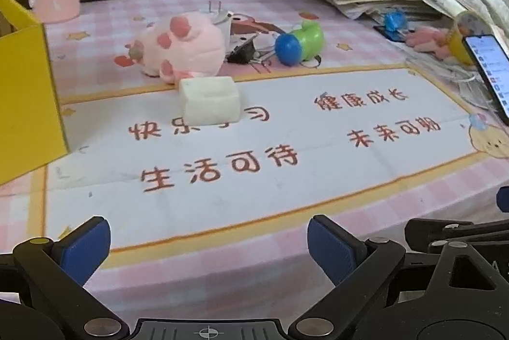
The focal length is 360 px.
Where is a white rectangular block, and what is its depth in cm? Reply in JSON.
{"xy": [210, 100], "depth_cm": 32.8}
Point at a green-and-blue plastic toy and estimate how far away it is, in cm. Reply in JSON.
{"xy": [301, 42], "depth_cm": 42.9}
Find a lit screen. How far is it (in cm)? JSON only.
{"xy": [502, 78], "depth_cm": 40.5}
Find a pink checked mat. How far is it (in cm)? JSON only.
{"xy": [257, 202], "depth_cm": 26.6}
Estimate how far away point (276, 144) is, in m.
0.321
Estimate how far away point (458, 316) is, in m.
0.053
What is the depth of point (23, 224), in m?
0.231
